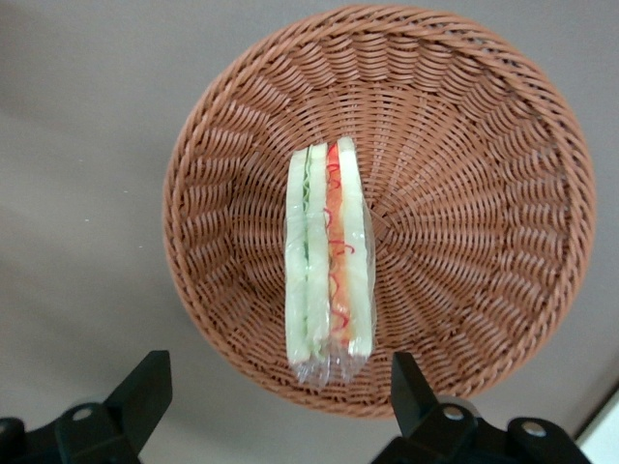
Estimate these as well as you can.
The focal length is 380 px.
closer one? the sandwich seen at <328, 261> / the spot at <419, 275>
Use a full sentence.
Of the two, the sandwich seen at <328, 261> and the spot at <419, 275>, the one nearest the camera is the sandwich seen at <328, 261>.
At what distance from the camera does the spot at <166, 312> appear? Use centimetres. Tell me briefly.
The spot at <166, 312> sits 35.1 centimetres from the camera.
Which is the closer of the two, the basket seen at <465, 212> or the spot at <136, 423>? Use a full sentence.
Of the basket seen at <465, 212> and the spot at <136, 423>, the camera is closer to the spot at <136, 423>.
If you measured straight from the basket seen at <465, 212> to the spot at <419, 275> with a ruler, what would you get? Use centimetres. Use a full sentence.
Between the basket seen at <465, 212> and the spot at <419, 275>, the distance is 6.2 centimetres.
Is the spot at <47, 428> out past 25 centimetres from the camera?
No
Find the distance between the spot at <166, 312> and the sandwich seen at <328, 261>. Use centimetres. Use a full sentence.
From the spot at <166, 312> to the sandwich seen at <328, 261> it is 21.3 centimetres.
